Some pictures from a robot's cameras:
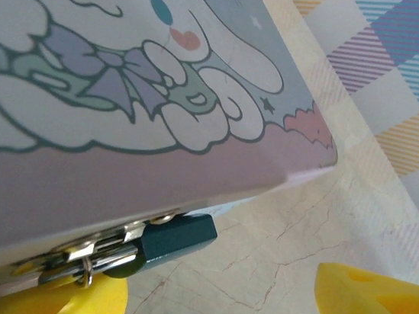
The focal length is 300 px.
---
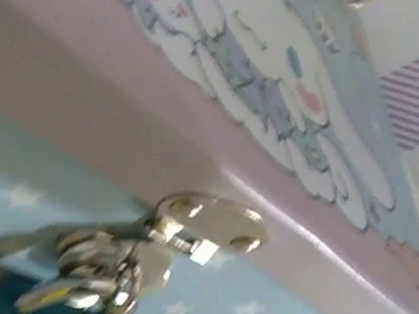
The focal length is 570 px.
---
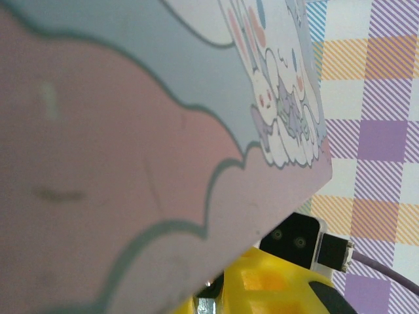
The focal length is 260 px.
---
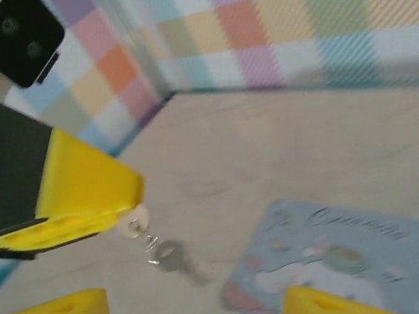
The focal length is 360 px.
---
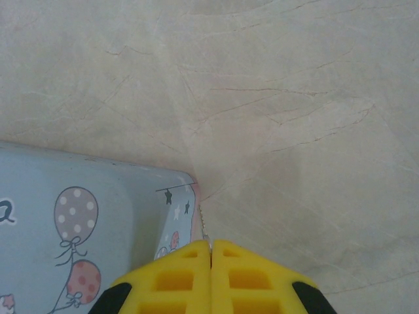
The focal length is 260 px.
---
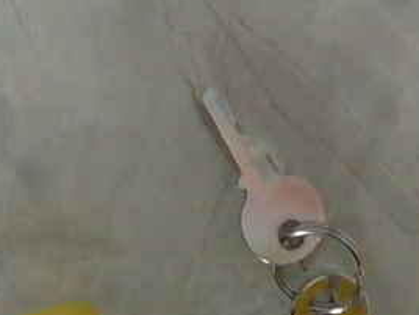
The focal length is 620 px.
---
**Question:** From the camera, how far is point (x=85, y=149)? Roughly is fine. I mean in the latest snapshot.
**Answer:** 4 inches

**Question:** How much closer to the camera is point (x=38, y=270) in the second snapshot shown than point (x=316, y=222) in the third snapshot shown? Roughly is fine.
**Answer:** 3 inches

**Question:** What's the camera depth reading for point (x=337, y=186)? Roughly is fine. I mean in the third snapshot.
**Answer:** 23 inches

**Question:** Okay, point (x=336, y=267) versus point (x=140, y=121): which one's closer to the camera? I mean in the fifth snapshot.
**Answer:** Point (x=336, y=267)

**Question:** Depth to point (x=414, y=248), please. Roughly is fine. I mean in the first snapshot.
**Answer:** 14 inches

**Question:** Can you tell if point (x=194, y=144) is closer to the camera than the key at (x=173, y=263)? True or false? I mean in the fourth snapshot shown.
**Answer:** False

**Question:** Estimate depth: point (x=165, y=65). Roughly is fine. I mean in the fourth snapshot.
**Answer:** 34 inches

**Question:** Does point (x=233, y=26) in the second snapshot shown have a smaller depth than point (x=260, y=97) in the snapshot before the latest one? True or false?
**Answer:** True

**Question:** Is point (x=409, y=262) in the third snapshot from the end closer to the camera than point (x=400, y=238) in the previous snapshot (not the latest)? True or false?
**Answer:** False

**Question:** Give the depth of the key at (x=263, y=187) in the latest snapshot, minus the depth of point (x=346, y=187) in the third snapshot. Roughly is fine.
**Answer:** -19 inches

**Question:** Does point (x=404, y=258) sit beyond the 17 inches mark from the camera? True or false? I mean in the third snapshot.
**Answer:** True

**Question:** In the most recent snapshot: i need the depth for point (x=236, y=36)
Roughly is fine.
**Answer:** 4 inches

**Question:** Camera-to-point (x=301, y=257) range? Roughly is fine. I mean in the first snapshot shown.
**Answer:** 8 inches

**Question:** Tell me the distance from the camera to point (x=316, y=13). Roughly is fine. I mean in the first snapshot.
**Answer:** 22 inches

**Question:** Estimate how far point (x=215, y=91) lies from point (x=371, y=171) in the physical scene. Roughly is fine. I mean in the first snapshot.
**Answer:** 15 inches

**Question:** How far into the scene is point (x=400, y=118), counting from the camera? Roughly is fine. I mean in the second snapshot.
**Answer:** 26 inches

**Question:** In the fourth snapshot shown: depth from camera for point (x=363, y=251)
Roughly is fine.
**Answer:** 12 inches

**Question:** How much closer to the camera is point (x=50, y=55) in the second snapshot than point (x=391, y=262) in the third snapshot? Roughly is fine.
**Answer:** 19 inches

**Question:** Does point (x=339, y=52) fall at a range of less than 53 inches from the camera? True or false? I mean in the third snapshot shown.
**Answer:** True

